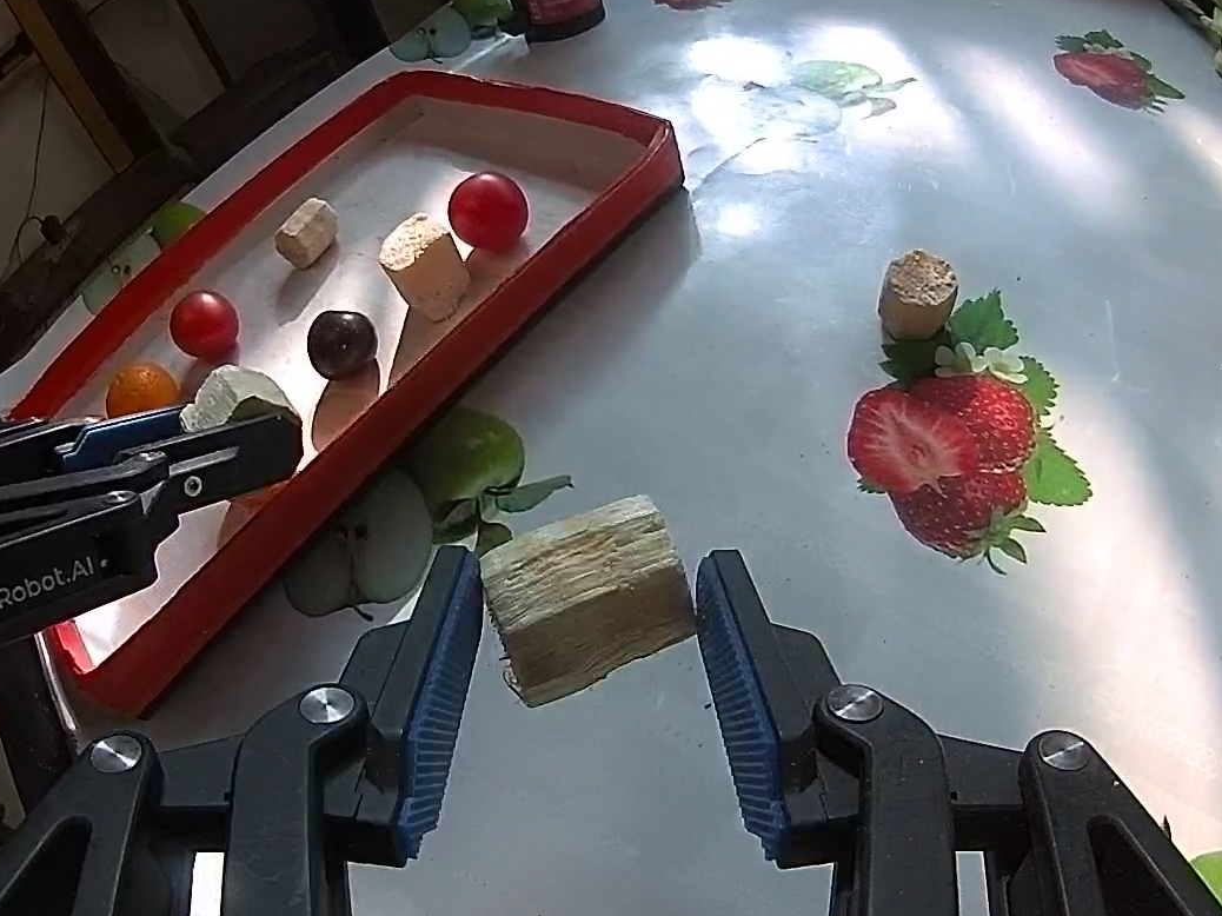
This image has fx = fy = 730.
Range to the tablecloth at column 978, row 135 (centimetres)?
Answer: 27.2 cm.
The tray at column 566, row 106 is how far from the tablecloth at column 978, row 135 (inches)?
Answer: 7.4 in.
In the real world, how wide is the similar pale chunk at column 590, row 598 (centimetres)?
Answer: 3.2 cm.
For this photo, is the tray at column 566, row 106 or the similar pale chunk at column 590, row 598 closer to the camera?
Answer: The similar pale chunk.
